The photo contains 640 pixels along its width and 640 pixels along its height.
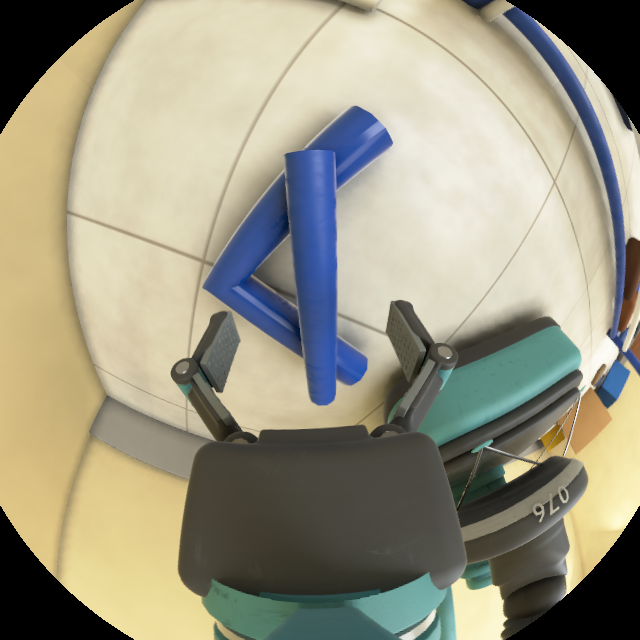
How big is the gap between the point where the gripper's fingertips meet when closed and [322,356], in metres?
0.074

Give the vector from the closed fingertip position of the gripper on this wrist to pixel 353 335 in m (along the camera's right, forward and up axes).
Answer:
(0.050, 0.160, -0.020)

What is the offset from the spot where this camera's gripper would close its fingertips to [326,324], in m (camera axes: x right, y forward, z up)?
(0.011, 0.045, -0.003)

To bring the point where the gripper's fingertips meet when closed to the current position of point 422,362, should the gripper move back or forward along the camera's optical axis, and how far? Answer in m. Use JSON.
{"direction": "back", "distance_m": 0.031}

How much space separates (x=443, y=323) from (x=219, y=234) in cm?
31.5

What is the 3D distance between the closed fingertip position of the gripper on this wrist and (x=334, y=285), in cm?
4.4

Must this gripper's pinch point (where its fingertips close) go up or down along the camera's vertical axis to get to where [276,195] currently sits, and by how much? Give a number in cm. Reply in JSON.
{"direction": "up", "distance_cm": 9.7}

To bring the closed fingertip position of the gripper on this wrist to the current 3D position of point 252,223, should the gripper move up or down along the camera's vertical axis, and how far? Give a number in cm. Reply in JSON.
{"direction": "up", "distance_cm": 7.9}

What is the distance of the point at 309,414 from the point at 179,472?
380mm

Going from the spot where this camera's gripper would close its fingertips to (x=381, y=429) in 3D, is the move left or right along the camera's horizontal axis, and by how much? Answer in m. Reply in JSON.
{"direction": "right", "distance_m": 0.025}

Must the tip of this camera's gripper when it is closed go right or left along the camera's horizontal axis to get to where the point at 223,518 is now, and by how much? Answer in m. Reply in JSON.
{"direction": "left", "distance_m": 0.017}

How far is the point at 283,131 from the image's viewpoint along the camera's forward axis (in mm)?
151

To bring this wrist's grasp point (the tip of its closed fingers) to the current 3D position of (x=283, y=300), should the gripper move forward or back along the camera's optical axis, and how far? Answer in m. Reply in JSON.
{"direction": "forward", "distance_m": 0.098}

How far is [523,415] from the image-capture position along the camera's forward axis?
0.190 m

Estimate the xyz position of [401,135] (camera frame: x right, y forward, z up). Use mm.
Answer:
(79, 154, 179)

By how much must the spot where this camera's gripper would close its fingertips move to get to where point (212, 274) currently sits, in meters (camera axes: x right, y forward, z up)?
(-0.096, 0.054, 0.043)

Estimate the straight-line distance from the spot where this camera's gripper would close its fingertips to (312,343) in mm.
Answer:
60

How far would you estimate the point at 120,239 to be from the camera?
7.48 inches

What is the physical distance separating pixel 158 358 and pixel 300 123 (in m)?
0.395

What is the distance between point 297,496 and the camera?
4.0 cm
